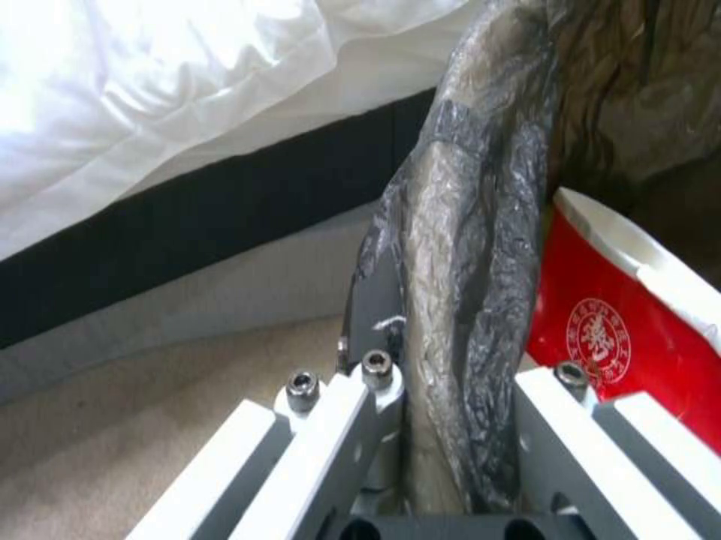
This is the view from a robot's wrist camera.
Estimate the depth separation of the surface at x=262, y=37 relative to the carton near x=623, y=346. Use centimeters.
18.0
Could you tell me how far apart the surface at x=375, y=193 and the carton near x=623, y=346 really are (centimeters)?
45.6
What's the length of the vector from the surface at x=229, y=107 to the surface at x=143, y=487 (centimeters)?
44.5
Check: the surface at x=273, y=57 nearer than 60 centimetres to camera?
Yes.
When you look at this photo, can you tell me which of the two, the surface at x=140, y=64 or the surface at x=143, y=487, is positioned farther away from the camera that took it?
surface at x=143, y=487
